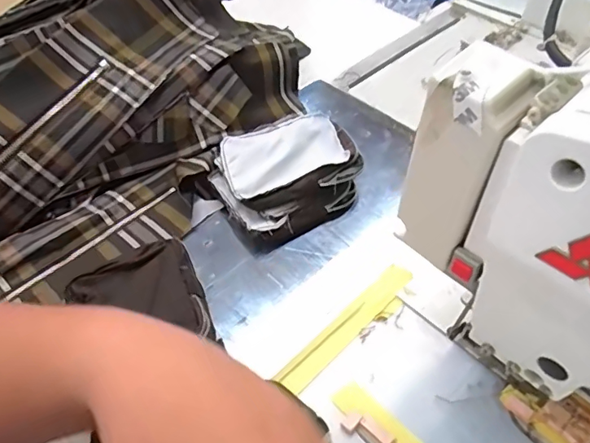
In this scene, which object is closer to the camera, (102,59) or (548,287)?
(548,287)

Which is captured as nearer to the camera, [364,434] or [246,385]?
[246,385]

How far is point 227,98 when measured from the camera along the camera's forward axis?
56.5 centimetres

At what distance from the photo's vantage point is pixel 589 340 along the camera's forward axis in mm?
257

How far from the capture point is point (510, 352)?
0.313 m

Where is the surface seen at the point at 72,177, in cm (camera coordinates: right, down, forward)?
(-23.4, -4.6, 52.1)

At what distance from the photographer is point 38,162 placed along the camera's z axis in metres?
0.496

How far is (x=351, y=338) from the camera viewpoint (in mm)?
424

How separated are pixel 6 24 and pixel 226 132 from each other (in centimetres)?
26.0

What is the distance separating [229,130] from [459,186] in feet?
1.145

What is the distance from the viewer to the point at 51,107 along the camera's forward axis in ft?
1.665

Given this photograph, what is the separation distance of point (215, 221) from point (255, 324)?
0.131 m

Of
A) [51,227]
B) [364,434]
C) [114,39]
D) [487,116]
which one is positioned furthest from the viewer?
[114,39]

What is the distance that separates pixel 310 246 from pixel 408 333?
0.419 ft

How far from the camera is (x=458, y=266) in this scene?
30.0 centimetres

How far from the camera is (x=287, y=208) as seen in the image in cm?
49.5

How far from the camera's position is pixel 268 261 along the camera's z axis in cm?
48.6

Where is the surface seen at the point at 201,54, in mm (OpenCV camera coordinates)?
(-107, -191, 566)

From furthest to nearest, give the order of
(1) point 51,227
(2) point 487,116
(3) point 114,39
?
(3) point 114,39, (1) point 51,227, (2) point 487,116

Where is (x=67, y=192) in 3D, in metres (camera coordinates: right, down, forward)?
(-0.242, -0.031, 0.525)

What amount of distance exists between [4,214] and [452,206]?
0.433 meters

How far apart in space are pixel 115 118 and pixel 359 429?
387 millimetres

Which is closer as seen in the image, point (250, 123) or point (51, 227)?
point (51, 227)
